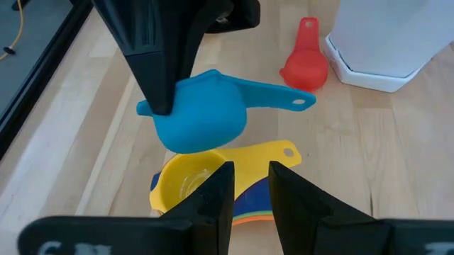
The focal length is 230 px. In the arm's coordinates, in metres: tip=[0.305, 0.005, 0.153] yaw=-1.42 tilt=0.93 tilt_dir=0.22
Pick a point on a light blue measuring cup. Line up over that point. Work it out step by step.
Light blue measuring cup: pixel (202, 112)
Going straight down, the gripper lands at: (252, 217)
Offset right in the picture: about -0.025 m
Offset up in the picture: about 0.039 m
Picture right, in the arm's axes = (cos(yaw), sin(yaw)) = (cos(-1.42), sin(-1.42)) = (0.150, -0.989)
Picture up, in the arm's axes = (-sin(yaw), cos(yaw)) = (0.989, 0.150)
Move = offset right * picture right + offset up * picture up = -0.025 * (0.150, -0.989) + 0.039 * (0.989, 0.150) = (0.035, 0.031) m
Target = tip + move = (0.305, 0.005) + (0.035, 0.031) = (0.340, 0.036) m
Length of the move = sqrt(0.035^2 + 0.031^2) = 0.047 m
Lined up before moving (within 0.02 m)? 0.047 >= 0.02, so no
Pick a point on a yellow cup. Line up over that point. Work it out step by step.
Yellow cup: pixel (186, 180)
Going straight down, the gripper lands at: (252, 217)
Offset right in the picture: about -0.064 m
Offset up in the picture: about 0.040 m
Picture right, in the arm's axes = (cos(yaw), sin(yaw)) = (cos(-1.42), sin(-1.42)) = (0.150, -0.989)
Picture up, in the arm's axes = (-sin(yaw), cos(yaw)) = (0.989, 0.150)
Move = offset right * picture right + offset up * picture up = -0.064 * (0.150, -0.989) + 0.040 * (0.989, 0.150) = (0.030, 0.069) m
Target = tip + move = (0.305, 0.005) + (0.030, 0.069) = (0.335, 0.074) m
Length of the move = sqrt(0.030^2 + 0.069^2) = 0.075 m
Lined up before moving (within 0.02 m)? 0.075 >= 0.02, so no
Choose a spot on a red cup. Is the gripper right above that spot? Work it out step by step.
Red cup: pixel (305, 64)
Going straight down, the gripper lands at: (252, 217)
Offset right in the picture: about 0.080 m
Offset up in the picture: about 0.196 m
Picture right, in the arm's axes = (cos(yaw), sin(yaw)) = (cos(-1.42), sin(-1.42)) = (0.150, -0.989)
Picture up, in the arm's axes = (-sin(yaw), cos(yaw)) = (0.989, 0.150)
Move = offset right * picture right + offset up * picture up = 0.080 * (0.150, -0.989) + 0.196 * (0.989, 0.150) = (0.206, -0.050) m
Target = tip + move = (0.305, 0.005) + (0.206, -0.050) = (0.511, -0.045) m
Length of the move = sqrt(0.206^2 + (-0.050)^2) = 0.212 m
Lined up (within 0.02 m)? 0.212 >= 0.02, so no
